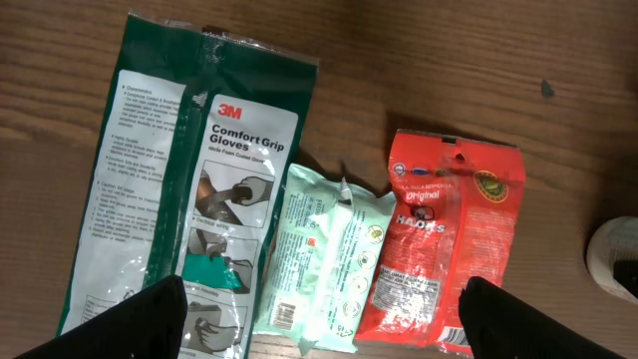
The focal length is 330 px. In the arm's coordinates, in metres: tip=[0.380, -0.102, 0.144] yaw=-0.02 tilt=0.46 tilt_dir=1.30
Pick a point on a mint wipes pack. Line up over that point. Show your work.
Mint wipes pack: at (335, 217)
Where the gripper would land: (297, 226)
Error right in the image ≈ 0.026 m
Error up in the image ≈ 0.007 m
Image right, in the arm's axes = (cos(yaw), sin(yaw)) = (cos(-0.02), sin(-0.02)) = (1.000, -0.020)
Image up, in the arm's axes = (-sin(yaw), cos(yaw)) = (0.020, 1.000)
Move = error right × image right + error up × image up = 0.026 × (1.000, -0.020) + 0.007 × (0.020, 1.000) = (0.026, 0.006) m
Goal = tip + move = (0.380, -0.102) + (0.026, 0.006) = (0.406, -0.096) m
Length of the move = √(0.026² + 0.006²) = 0.027 m
Lined up before moving (within 0.02 m)? 0.027 ≥ 0.02, so no
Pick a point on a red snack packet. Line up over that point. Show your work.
Red snack packet: at (457, 176)
Where the gripper would land: (297, 226)
Error right in the image ≈ 0.114 m
Error up in the image ≈ 0.036 m
Image right, in the arm's axes = (cos(yaw), sin(yaw)) = (cos(-0.02), sin(-0.02)) = (1.000, -0.020)
Image up, in the arm's axes = (-sin(yaw), cos(yaw)) = (0.020, 1.000)
Move = error right × image right + error up × image up = 0.114 × (1.000, -0.020) + 0.036 × (0.020, 1.000) = (0.115, 0.034) m
Goal = tip + move = (0.380, -0.102) + (0.115, 0.034) = (0.495, -0.068) m
Length of the move = √(0.115² + 0.034²) = 0.120 m
Lined up before moving (within 0.02 m)? 0.120 ≥ 0.02, so no
